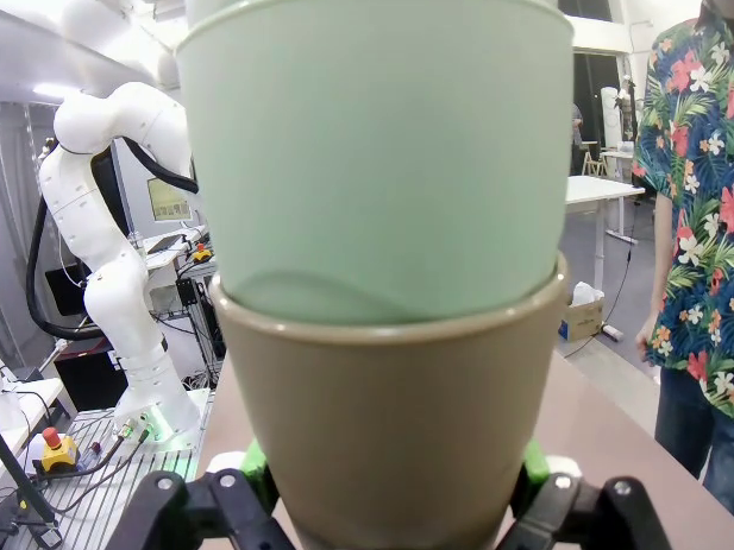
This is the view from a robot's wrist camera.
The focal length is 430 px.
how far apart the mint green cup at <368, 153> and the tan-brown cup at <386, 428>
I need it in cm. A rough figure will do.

4

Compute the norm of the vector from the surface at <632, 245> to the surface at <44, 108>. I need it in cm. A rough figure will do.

643

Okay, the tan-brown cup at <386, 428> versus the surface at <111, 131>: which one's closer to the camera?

tan-brown cup at <386, 428>

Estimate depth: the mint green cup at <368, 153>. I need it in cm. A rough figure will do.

6

